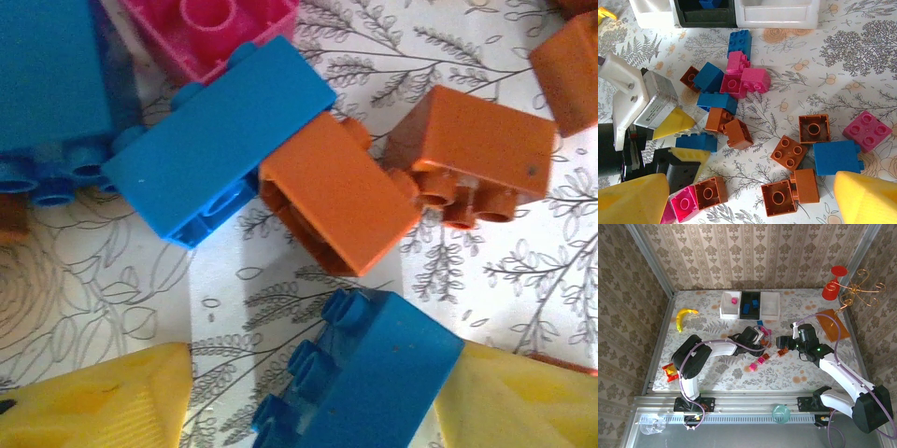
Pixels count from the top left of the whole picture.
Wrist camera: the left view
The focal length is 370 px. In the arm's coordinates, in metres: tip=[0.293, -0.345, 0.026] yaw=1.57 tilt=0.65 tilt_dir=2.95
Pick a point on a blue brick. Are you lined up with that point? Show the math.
Blue brick: pixel (374, 369)
Where the gripper would land if lowered straight down: (308, 357)
Offset right in the picture ≈ 0.010 m
Offset up in the picture ≈ 0.001 m
Picture right, in the arm's axes = (cos(yaw), sin(yaw)) = (cos(1.57), sin(1.57)) = (0.001, 1.000)
Picture up, in the arm's axes = (-sin(yaw), cos(yaw)) = (-1.000, 0.001)
Move = offset right · picture right + offset up · picture up = 0.010 · (0.001, 1.000) + 0.001 · (-1.000, 0.001) = (-0.001, 0.010) m
New position = tip + move = (0.293, -0.345) + (-0.001, 0.010) = (0.292, -0.335) m
Distance to move = √((-0.001)² + 0.010²) = 0.010 m
Lined up (within 0.02 m)? 0.010 < 0.02, so yes
